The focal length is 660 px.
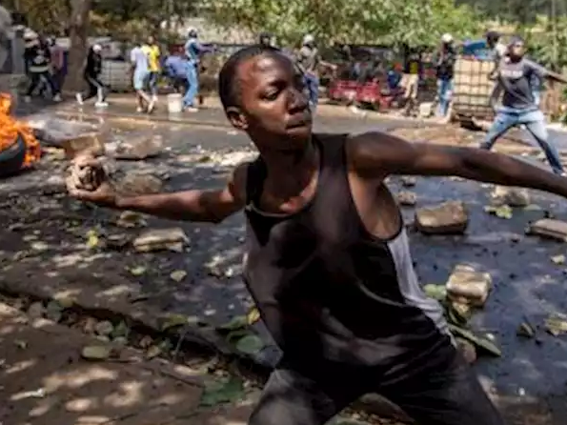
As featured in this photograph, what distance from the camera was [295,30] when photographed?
18489mm

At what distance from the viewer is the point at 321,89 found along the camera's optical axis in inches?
723

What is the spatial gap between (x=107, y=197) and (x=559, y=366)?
268 centimetres

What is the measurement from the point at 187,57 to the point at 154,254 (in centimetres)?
1229

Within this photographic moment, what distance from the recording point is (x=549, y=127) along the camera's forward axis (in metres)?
13.7

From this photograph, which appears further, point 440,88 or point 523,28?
point 523,28

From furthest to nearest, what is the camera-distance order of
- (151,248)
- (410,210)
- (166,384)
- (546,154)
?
(546,154), (410,210), (151,248), (166,384)

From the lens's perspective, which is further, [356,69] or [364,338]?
[356,69]

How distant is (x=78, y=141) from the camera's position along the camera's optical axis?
10.0 m

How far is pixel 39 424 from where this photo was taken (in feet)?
10.6

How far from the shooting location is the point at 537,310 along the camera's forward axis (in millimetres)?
4389

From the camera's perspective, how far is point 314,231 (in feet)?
6.12

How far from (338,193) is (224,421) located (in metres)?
1.74

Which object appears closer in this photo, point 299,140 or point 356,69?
point 299,140

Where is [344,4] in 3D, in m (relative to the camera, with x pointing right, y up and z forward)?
(1.73, 5.85, 18.13)

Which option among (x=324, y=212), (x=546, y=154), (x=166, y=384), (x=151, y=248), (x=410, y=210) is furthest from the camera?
(x=546, y=154)

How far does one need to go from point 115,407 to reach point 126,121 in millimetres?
11795

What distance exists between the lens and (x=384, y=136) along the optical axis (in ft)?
6.10

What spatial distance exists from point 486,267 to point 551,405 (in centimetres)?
200

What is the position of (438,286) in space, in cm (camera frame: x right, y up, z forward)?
(114, -54, 480)

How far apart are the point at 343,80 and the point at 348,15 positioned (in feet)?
7.69

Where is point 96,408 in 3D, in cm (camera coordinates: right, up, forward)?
(-91, -96, 334)

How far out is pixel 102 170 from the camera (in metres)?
2.50
